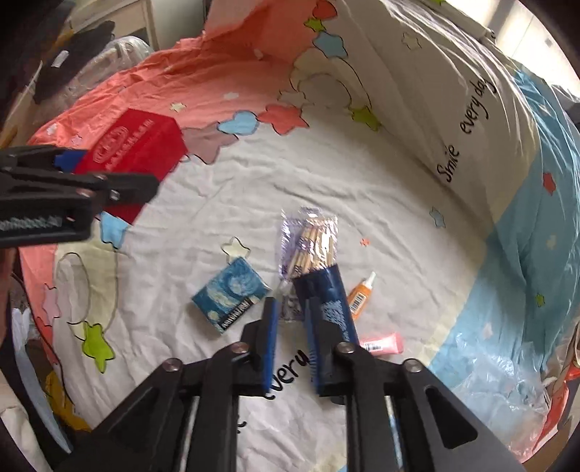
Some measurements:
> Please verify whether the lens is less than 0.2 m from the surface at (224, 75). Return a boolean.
False
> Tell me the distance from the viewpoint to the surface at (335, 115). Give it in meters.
0.326 m.
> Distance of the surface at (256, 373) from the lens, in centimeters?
6.6 cm.
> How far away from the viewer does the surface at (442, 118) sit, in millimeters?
221 mm.
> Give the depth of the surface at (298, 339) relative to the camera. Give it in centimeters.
20.6 cm.
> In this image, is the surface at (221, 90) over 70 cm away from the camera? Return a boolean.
False
